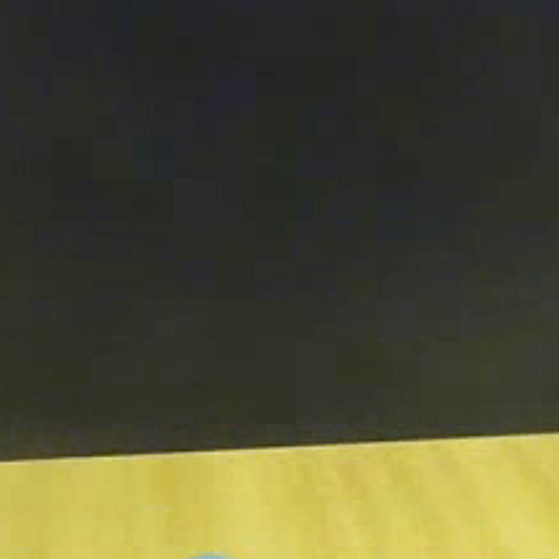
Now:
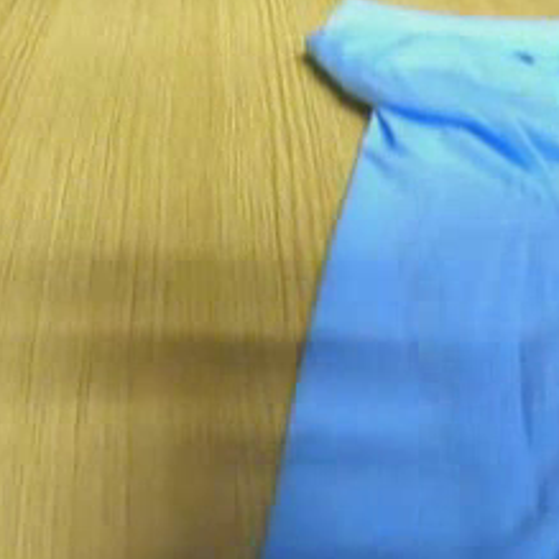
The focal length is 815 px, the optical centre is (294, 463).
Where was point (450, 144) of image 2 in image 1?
out of view
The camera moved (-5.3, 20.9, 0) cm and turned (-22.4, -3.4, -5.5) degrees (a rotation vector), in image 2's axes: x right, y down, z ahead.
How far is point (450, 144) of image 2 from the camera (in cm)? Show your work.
Same point in image 1: out of view, so can't triangulate
Depth by eye ~ 31.0 cm
